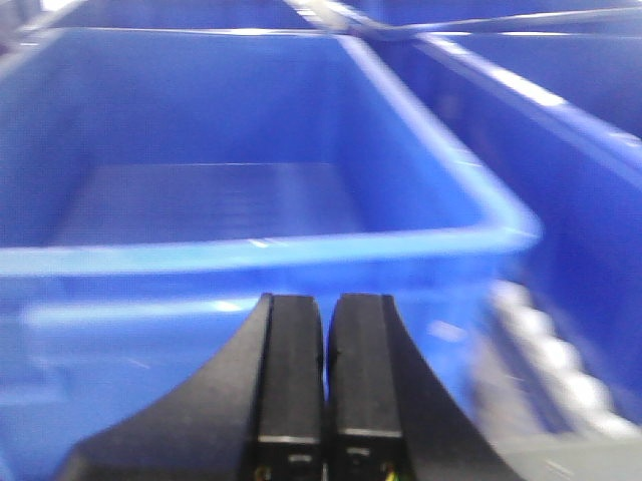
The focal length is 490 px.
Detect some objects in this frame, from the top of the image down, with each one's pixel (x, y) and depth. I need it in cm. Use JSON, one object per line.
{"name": "blue plastic bin", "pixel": [614, 21], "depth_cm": 65.4}
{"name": "blue plastic bin", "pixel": [557, 118], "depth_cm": 38.8}
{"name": "blue plastic bin", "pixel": [153, 184], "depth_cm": 55.7}

